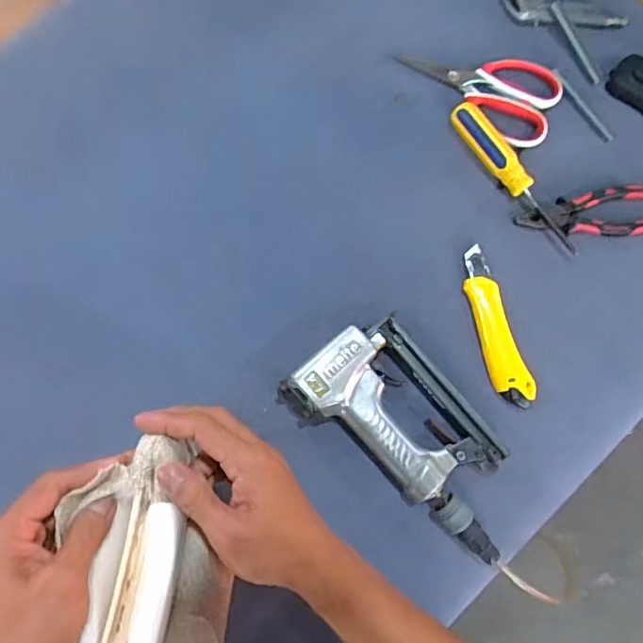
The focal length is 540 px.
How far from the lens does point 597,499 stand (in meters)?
1.338

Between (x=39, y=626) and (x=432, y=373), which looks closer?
(x=39, y=626)

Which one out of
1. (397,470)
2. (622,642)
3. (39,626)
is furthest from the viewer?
(622,642)

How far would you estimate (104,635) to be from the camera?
1.022ft

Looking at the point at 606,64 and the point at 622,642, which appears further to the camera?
the point at 622,642

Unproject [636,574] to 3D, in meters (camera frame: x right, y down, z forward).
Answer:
(0.746, 0.599, 1.276)

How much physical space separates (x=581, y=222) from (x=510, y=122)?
0.134 m

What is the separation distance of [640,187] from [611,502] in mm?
1019

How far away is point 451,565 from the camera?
508 mm

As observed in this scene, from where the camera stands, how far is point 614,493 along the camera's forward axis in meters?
1.332

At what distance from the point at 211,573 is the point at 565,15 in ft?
2.182

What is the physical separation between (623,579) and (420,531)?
107.0 centimetres

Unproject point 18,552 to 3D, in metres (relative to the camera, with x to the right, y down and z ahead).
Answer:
(-0.169, 0.129, 0.300)

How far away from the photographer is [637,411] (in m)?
0.563

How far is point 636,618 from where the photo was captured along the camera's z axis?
1273 mm

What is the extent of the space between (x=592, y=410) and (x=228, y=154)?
1.542 ft

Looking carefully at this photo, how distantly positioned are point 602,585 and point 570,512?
0.580 ft

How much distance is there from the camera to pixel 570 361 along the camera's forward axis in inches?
21.90

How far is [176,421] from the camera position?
350 millimetres

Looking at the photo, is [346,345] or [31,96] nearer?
[346,345]

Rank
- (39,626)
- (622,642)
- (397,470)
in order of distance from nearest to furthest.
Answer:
(39,626), (397,470), (622,642)

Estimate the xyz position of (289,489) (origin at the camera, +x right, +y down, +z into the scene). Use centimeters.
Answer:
(-2.1, 11.0, 35.4)

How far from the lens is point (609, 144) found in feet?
1.933
